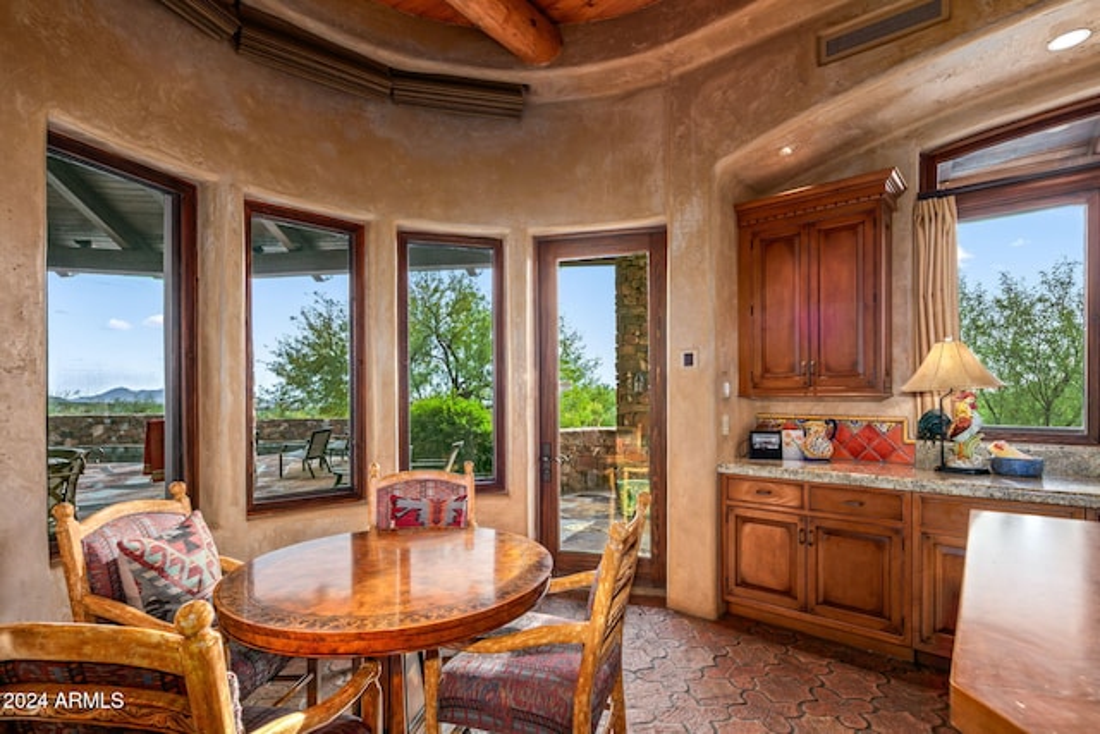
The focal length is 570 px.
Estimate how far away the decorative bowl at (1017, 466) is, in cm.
284.0
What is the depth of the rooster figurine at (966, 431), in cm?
304.3
